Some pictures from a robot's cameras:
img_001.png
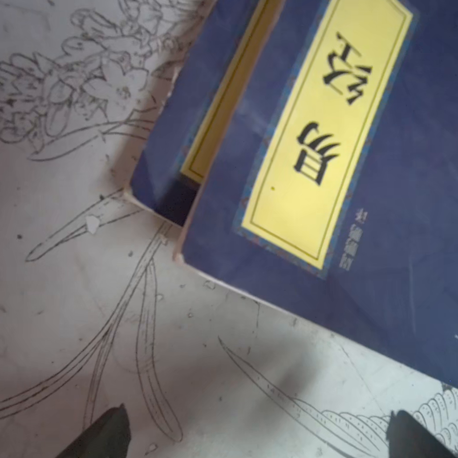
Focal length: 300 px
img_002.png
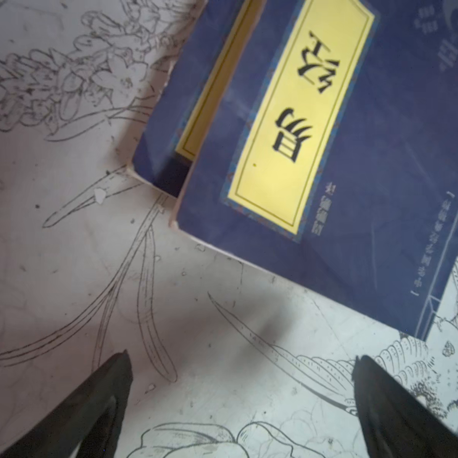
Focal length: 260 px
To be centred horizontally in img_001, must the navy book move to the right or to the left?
left
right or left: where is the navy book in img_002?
right
